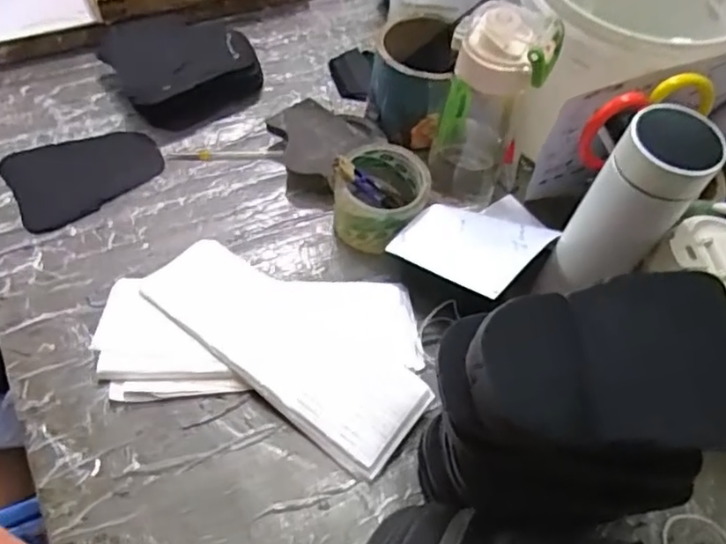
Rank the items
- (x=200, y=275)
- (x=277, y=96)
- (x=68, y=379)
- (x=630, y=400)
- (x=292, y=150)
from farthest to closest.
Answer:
(x=277, y=96) → (x=292, y=150) → (x=200, y=275) → (x=68, y=379) → (x=630, y=400)

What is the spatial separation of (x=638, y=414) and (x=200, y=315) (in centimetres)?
35.8

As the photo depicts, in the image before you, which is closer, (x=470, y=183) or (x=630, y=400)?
(x=630, y=400)

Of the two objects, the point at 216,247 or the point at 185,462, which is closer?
the point at 185,462

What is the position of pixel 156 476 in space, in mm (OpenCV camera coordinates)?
(-160, 158, 493)

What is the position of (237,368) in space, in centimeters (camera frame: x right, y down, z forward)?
(-10.5, 8.1, 53.2)

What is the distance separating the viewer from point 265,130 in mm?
696

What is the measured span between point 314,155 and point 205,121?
138mm

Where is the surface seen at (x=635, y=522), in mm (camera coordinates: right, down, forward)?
(214, 196, 503)

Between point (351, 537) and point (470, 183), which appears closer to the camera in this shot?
point (351, 537)

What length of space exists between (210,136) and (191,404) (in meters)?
0.307

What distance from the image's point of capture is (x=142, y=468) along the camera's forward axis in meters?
0.494

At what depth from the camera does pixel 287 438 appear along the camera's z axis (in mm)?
519

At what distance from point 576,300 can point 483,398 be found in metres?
0.085

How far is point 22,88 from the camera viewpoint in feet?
2.290

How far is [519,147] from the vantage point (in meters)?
0.664

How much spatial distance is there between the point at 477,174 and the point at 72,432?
424 millimetres

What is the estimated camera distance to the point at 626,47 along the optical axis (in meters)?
0.533

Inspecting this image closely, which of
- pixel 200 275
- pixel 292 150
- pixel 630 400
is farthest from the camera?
pixel 292 150

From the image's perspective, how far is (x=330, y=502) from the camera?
0.496 meters

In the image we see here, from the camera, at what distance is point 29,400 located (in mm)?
514

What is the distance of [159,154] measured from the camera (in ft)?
2.194

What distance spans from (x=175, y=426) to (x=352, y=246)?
23.4 centimetres
